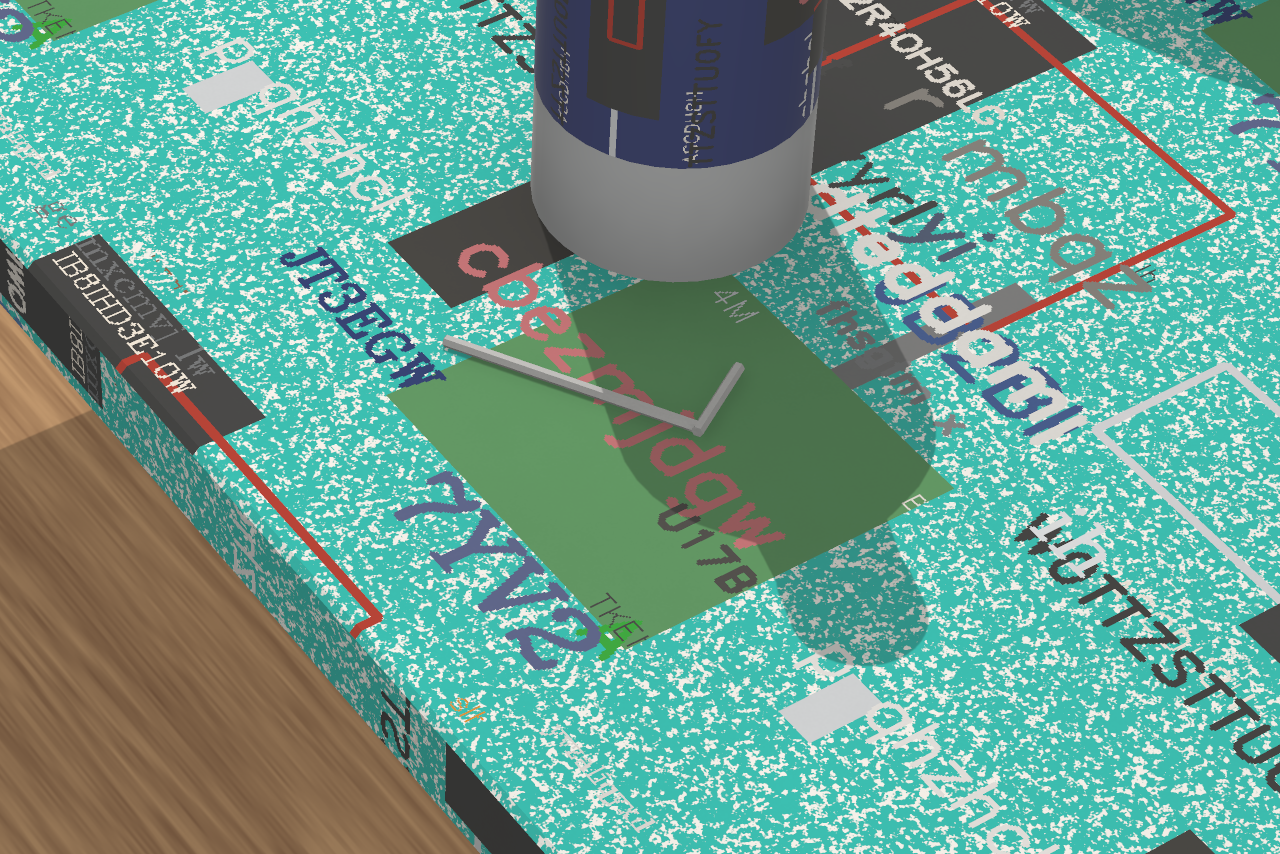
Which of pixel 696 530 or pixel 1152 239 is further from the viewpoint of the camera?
pixel 1152 239

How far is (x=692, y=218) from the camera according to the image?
1.189 metres

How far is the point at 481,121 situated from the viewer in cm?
124.8

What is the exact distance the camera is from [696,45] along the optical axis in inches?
45.20

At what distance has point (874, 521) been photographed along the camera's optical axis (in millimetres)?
1144

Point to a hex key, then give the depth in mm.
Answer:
(601, 392), 1169 mm

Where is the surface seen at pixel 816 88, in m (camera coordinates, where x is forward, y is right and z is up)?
(1.193, 0.047, 0.089)

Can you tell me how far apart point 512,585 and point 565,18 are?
15.0 centimetres

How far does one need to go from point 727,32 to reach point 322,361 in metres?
0.137

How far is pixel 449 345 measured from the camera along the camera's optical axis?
1.181m

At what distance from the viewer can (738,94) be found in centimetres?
116.3

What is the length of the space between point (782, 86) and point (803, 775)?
193 millimetres

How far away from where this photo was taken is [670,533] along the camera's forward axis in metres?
1.137

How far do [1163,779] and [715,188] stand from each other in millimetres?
206

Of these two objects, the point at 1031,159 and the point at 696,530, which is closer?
the point at 696,530

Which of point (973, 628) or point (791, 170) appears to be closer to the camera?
point (973, 628)

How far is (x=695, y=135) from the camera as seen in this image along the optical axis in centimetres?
116.9

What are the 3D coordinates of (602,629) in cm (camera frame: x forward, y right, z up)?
(111.3, -0.9, -5.0)
